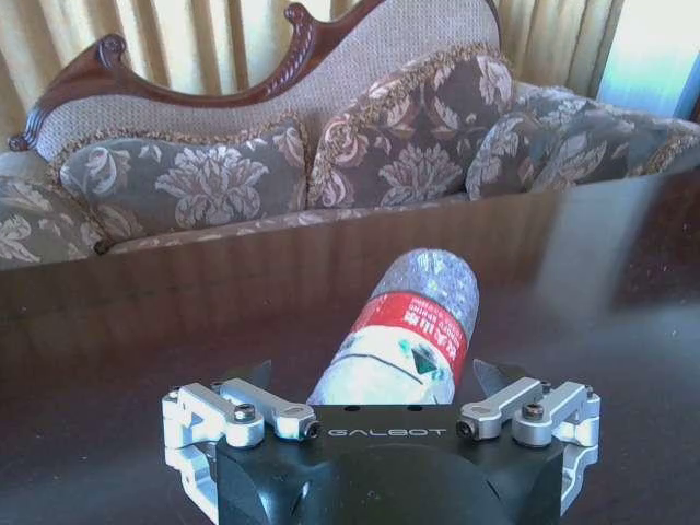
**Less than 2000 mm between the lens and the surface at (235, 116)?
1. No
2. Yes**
2. Yes

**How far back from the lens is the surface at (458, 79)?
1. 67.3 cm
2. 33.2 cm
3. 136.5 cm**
3. 136.5 cm

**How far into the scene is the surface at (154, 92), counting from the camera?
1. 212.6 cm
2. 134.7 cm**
2. 134.7 cm

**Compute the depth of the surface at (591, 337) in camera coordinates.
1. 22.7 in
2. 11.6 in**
2. 11.6 in

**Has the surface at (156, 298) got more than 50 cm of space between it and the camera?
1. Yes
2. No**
2. No

